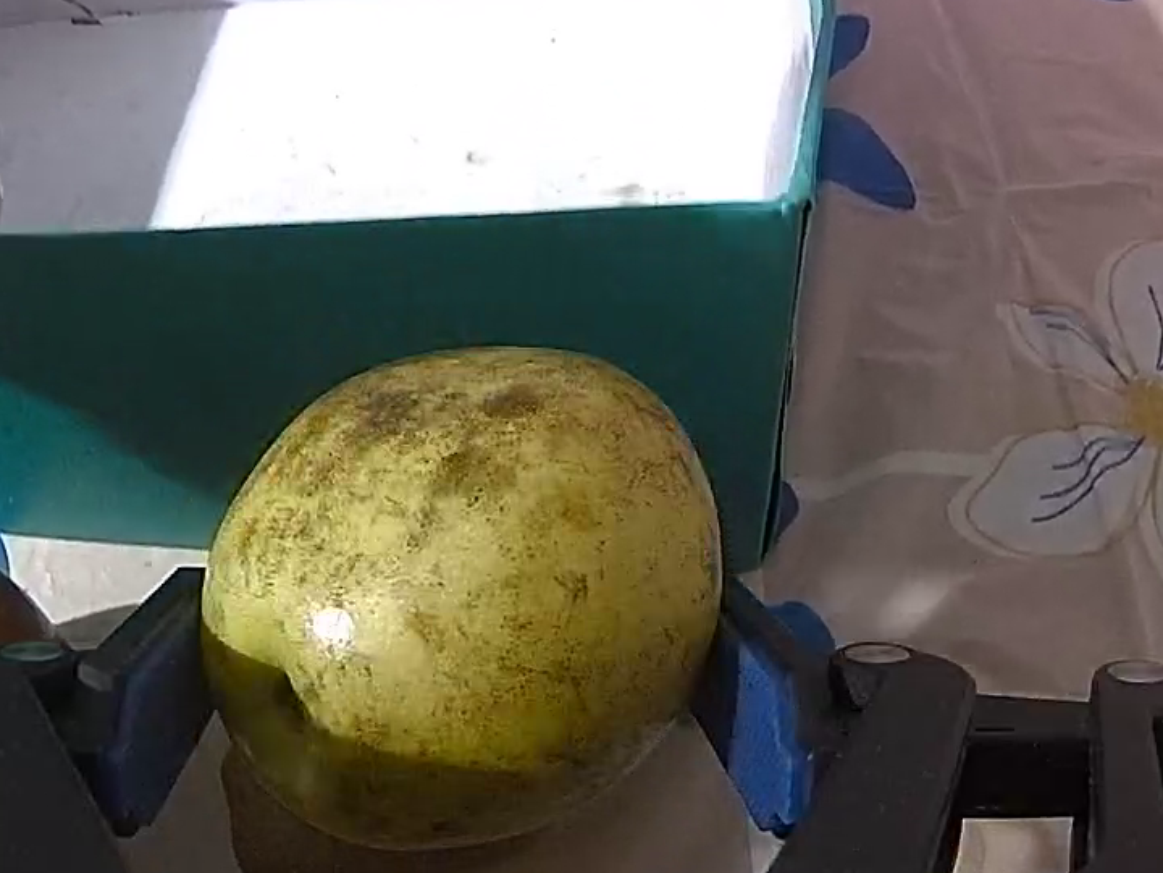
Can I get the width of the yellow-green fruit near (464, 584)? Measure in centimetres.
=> The real-world width of the yellow-green fruit near (464, 584) is close to 5.2 centimetres.
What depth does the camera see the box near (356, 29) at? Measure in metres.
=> In camera coordinates, the box near (356, 29) has a depth of 0.377 metres.
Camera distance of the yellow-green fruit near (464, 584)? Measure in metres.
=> Measured from the camera, the yellow-green fruit near (464, 584) is 0.106 metres away.
